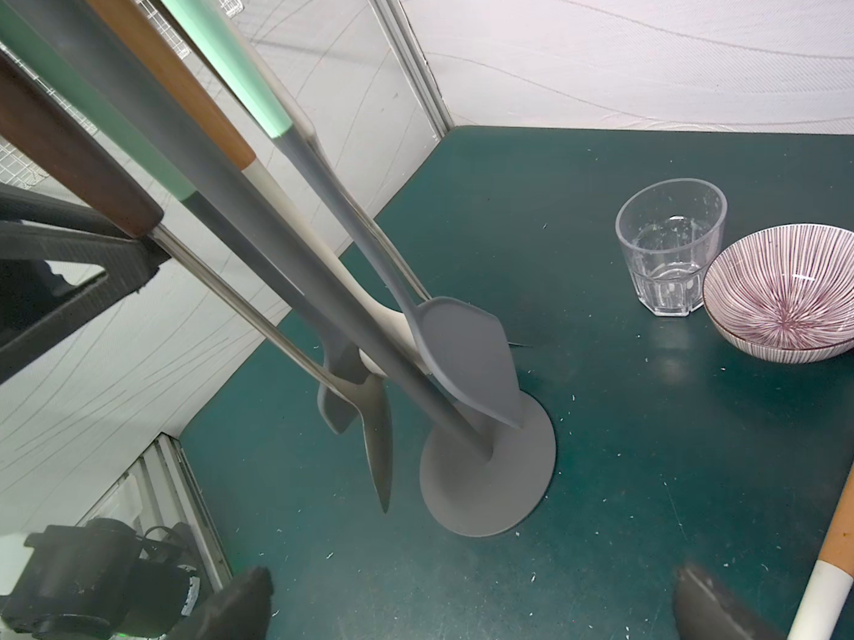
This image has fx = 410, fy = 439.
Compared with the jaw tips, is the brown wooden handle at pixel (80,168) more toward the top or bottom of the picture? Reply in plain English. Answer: The brown wooden handle at pixel (80,168) is nearer the top of the picture than the jaw tips.
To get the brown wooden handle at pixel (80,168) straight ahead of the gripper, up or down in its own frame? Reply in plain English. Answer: Move the gripper up.
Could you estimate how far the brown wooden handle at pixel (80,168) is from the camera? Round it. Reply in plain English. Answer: Approximately 15 cm.
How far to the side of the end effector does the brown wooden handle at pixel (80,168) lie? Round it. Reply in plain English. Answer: 15 cm left or so.
